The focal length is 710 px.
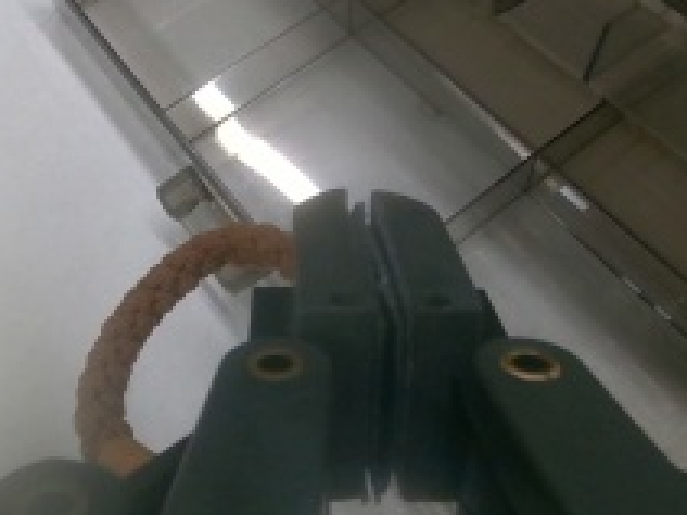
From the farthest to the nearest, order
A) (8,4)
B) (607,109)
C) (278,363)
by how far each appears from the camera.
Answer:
(8,4) → (607,109) → (278,363)

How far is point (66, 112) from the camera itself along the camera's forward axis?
0.206m

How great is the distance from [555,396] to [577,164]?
5.03 inches

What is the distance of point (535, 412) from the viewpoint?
0.065 meters

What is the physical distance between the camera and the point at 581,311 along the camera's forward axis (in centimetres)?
17.2

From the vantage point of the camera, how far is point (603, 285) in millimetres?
174

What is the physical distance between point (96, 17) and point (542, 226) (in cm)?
15.4

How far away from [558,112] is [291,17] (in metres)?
0.086

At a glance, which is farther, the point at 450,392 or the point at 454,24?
the point at 454,24

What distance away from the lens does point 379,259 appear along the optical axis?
0.284 feet

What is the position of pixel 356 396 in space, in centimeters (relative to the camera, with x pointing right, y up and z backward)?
(0.1, -1.5, -7.9)

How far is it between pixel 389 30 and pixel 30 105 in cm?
11.2

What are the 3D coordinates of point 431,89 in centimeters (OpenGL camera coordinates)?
(2.5, 4.8, -20.1)

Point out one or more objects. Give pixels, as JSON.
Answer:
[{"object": "braided ring", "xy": [131, 321]}]

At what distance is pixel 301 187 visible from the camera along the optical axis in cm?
19.0

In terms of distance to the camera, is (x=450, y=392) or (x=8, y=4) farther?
(x=8, y=4)

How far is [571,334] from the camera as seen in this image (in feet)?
0.556

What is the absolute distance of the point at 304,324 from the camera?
77mm
